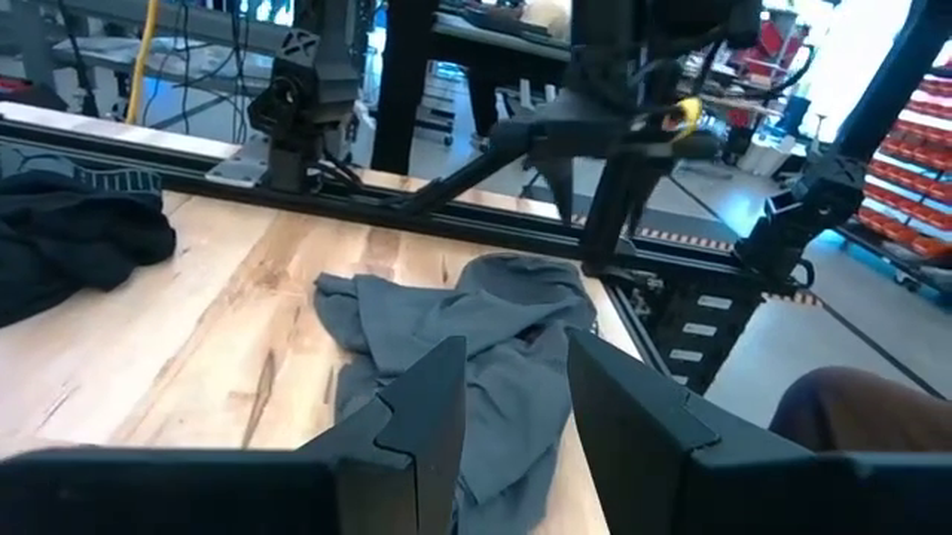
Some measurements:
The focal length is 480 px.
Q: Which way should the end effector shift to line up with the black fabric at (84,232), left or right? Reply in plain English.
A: Compared with the jaws, the black fabric at (84,232) is off to the left.
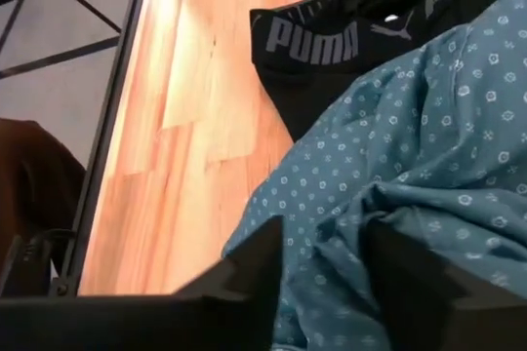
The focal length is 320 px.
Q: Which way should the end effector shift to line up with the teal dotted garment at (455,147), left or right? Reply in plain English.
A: Compared with the jaws, the teal dotted garment is off to the right.
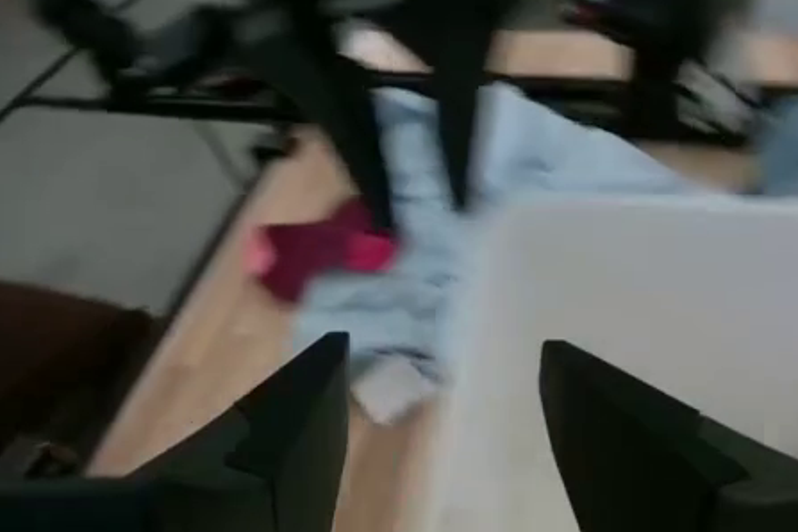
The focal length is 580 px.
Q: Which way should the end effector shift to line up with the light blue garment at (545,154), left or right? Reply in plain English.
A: Compared with the jaws, the light blue garment at (545,154) is off to the right.
